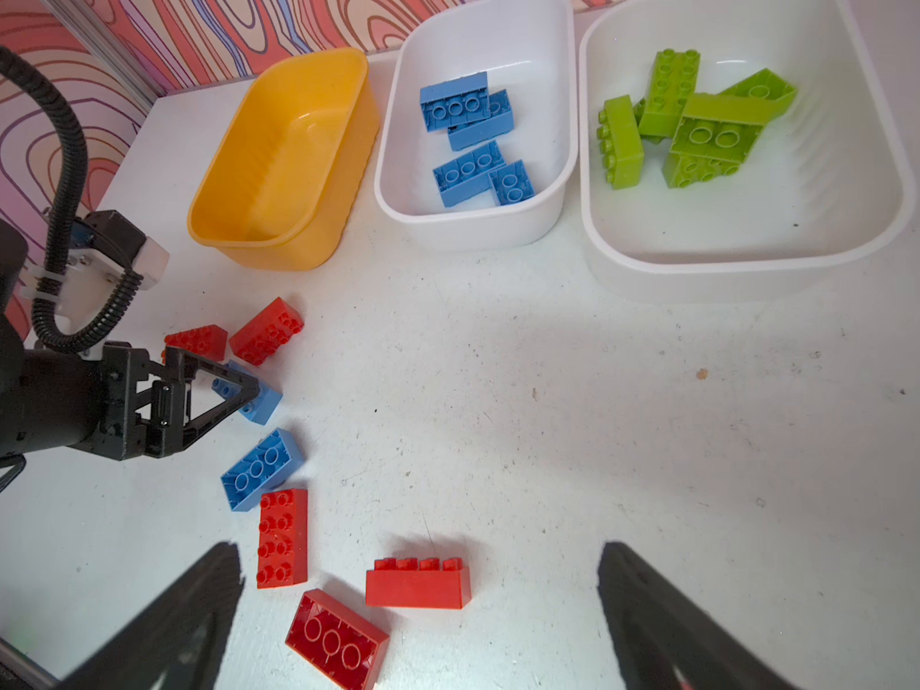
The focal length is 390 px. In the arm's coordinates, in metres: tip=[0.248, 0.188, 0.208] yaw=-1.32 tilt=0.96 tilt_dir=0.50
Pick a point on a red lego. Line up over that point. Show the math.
Red lego: pixel (330, 636)
Spot straight below the gripper: (506, 547)
Gap right in the image ≈ -0.120 m
Gap up in the image ≈ -0.049 m
Image right, in the arm's axes = (cos(yaw), sin(yaw)) = (cos(-1.32), sin(-1.32)) = (0.248, -0.969)
Image up, in the arm's axes = (-sin(yaw), cos(yaw)) = (0.969, 0.248)
Move = gap right · image right + gap up · image up = -0.120 · (0.248, -0.969) + (-0.049) · (0.969, 0.248) = (-0.077, 0.104) m
Target = tip + move = (0.248, 0.188) + (-0.077, 0.104) = (0.171, 0.292) m
Distance to move = √((-0.077)² + 0.104²) = 0.129 m
Lined up before the move (within 0.02 m)? 0.129 ≥ 0.02, so no
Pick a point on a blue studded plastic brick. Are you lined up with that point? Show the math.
Blue studded plastic brick: pixel (273, 461)
Spot straight below the gripper: (506, 547)
Gap right in the image ≈ -0.185 m
Gap up in the image ≈ 0.063 m
Image right, in the arm's axes = (cos(yaw), sin(yaw)) = (cos(-1.32), sin(-1.32)) = (0.248, -0.969)
Image up, in the arm's axes = (-sin(yaw), cos(yaw)) = (0.969, 0.248)
Move = gap right · image right + gap up · image up = -0.185 · (0.248, -0.969) + 0.063 · (0.969, 0.248) = (0.015, 0.195) m
Target = tip + move = (0.248, 0.188) + (0.015, 0.195) = (0.263, 0.383) m
Distance to move = √(0.015² + 0.195²) = 0.196 m
Lined up (within 0.02 m)? 0.196 ≥ 0.02, so no
